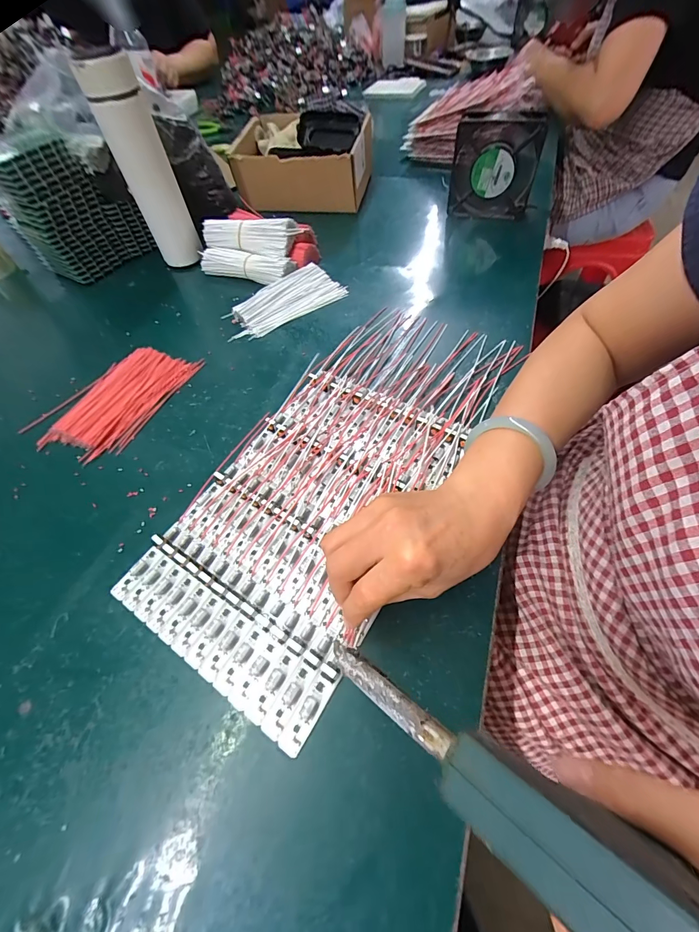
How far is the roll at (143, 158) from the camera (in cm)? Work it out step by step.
Opposite edges: (97, 57), (195, 263)
True size ≈ 31.9 cm
Size in the image = sqrt((195 - 97)^2 + (263 - 57)^2) = 228 px
Focal length ≈ 360 px
Distance = focal length * true size / size in the image = 360 * 31.9 / 228 = 50.4 cm
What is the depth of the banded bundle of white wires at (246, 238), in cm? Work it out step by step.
Opposite edges: (202, 232), (301, 232)
True size ≈ 14.4 cm
Size in the image = 301 - 202 = 99 px
Distance = focal length * true size / size in the image = 360 * 14.4 / 99 = 52.4 cm
